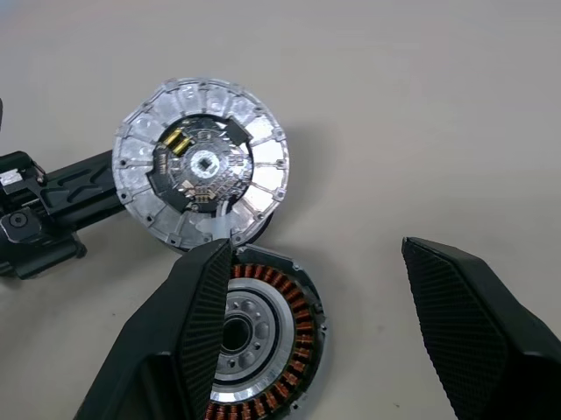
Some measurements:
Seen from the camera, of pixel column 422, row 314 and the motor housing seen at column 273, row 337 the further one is the motor housing seen at column 273, row 337.
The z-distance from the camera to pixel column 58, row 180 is 17.9 cm.
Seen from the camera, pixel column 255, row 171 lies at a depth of 18.1 cm.
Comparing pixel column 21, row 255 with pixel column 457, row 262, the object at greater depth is pixel column 21, row 255.
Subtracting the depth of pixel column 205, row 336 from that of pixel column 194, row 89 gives 10.7 cm.
